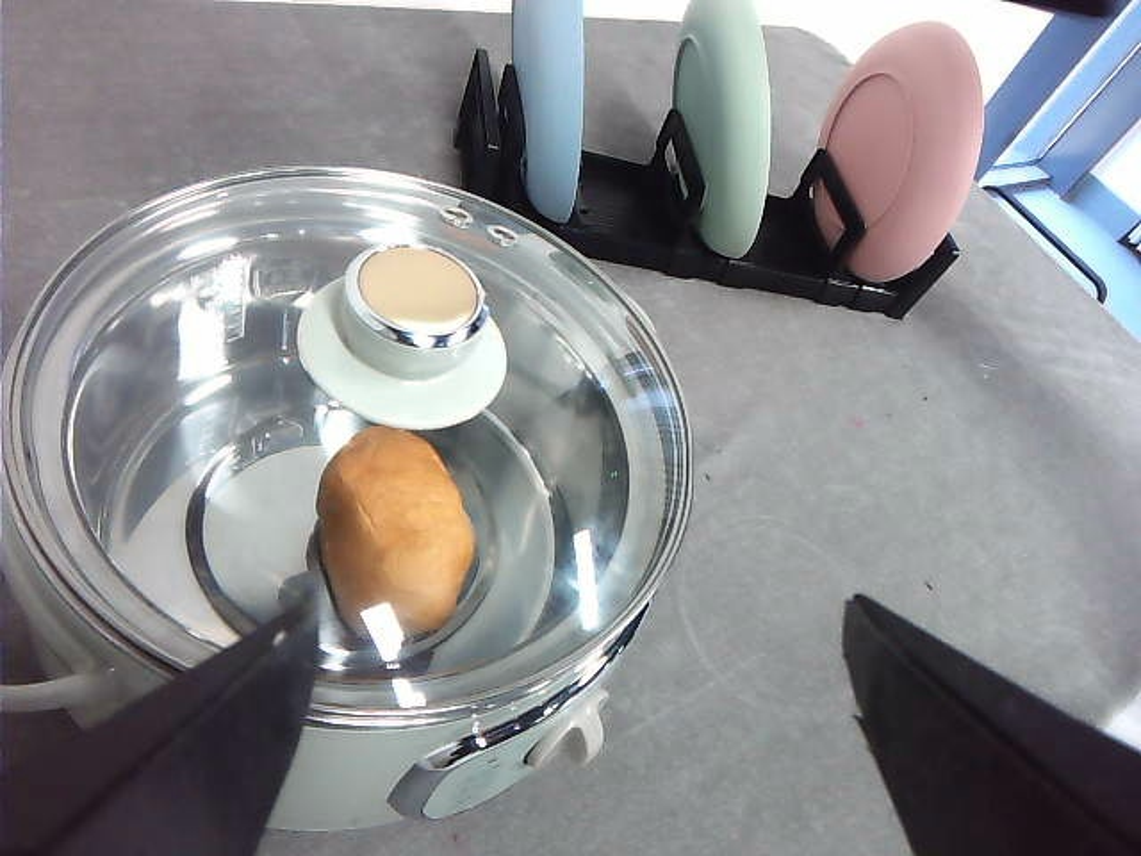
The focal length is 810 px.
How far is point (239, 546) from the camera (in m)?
0.36
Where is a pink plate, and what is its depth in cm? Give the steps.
Pixel: (901, 134)
Opposite edges: (883, 39), (932, 250)
Size in the image = √((932 − 883)² + (250 − 39)²) = 217 px
Real size ≈ 17.0 cm
Distance from the camera = focal length × real size ÷ size in the image = 810 × 17.0 ÷ 217 = 63.5 cm
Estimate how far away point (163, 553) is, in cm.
34.2
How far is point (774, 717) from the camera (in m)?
0.45
